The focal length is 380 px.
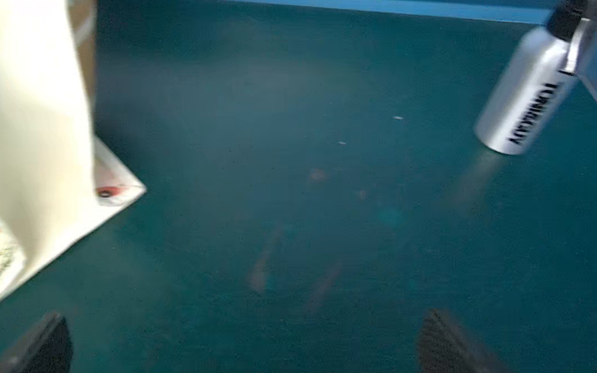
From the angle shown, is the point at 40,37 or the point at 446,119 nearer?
the point at 40,37

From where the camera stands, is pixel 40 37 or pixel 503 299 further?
pixel 503 299

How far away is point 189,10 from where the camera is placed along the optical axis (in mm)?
534

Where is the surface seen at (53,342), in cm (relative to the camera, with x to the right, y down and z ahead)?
(-6.0, 3.6, 8.8)

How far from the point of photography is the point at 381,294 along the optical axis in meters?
0.31

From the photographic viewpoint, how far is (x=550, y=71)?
0.34 m

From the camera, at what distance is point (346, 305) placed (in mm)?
303

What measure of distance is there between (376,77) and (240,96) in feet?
0.56

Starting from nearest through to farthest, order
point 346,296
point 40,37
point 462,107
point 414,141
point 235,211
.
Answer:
1. point 40,37
2. point 346,296
3. point 235,211
4. point 414,141
5. point 462,107

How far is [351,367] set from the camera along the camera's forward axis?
11.01 inches

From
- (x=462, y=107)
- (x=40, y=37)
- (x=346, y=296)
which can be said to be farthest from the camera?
(x=462, y=107)

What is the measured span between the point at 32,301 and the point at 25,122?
0.13 meters

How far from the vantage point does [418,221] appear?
35.8 centimetres

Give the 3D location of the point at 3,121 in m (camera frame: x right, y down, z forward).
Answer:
(-0.199, -0.040, 0.221)

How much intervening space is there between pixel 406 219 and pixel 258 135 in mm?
159

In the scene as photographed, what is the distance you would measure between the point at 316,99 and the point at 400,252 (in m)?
0.19

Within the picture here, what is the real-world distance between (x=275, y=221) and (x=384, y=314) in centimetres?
10.5

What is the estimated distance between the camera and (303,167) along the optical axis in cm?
37.7

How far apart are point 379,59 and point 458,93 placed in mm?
100

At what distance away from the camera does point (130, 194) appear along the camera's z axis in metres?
0.32

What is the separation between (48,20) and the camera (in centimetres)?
19.9

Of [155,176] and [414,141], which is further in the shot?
[414,141]

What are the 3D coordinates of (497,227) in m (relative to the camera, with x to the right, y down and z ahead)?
(0.165, 0.029, 0.365)
